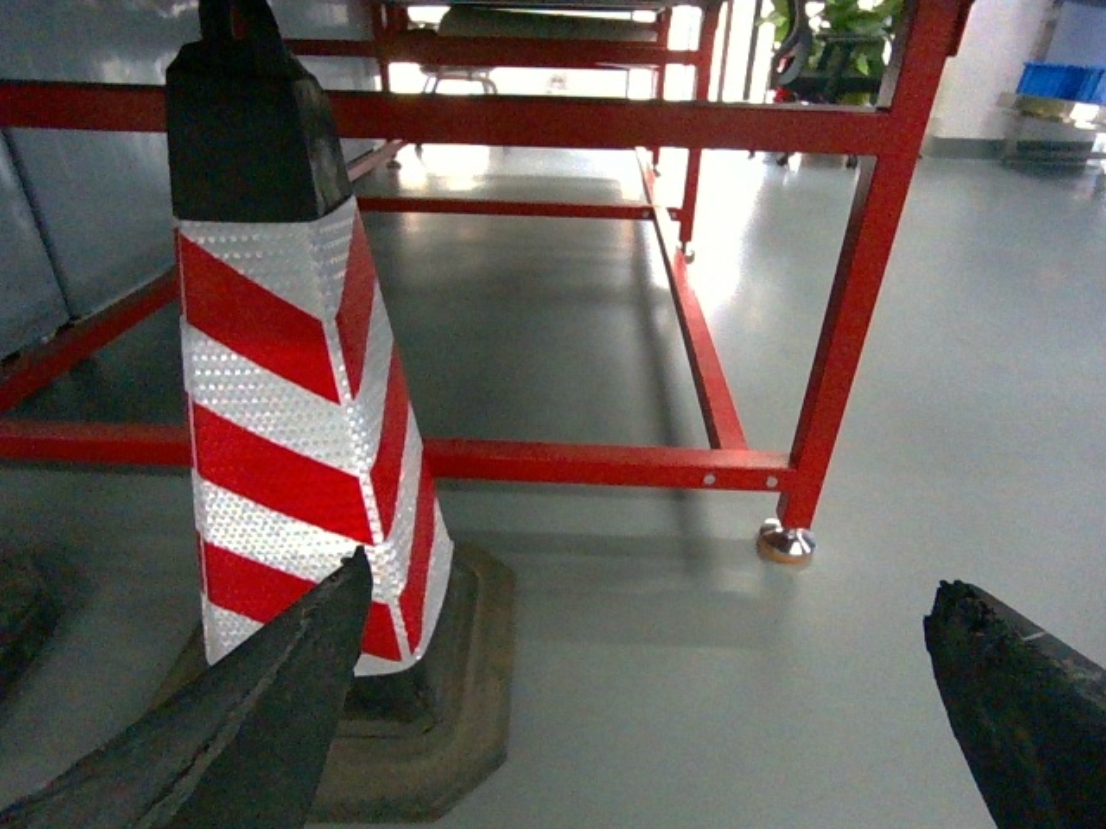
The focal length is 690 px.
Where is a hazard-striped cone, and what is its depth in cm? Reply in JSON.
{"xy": [308, 467], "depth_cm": 53.9}
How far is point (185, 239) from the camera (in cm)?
46.8
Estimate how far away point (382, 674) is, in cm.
63.0
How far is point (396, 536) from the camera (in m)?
0.60
